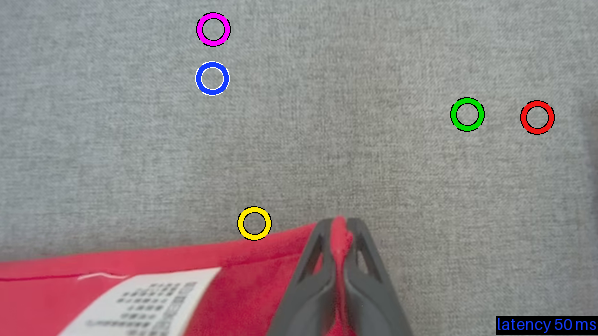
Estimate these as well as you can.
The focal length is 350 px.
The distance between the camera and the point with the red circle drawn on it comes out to 11.7 cm.
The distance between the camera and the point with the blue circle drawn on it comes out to 13.6 cm.
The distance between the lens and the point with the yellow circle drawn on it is 12.4 cm.
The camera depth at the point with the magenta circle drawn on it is 13.9 cm.
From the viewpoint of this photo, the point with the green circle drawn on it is 12.0 cm away.
